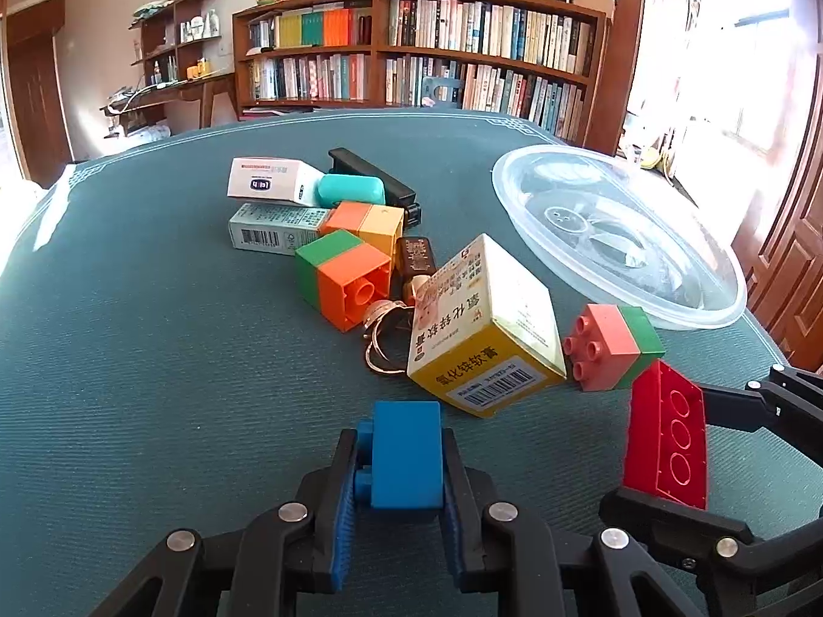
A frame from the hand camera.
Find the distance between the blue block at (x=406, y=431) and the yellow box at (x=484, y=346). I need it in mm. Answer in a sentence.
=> I'd say 41 mm.
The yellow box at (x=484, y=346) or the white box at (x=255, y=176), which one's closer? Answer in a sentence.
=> The yellow box is closer to the camera.
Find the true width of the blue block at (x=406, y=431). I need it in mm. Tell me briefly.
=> About 19 mm.
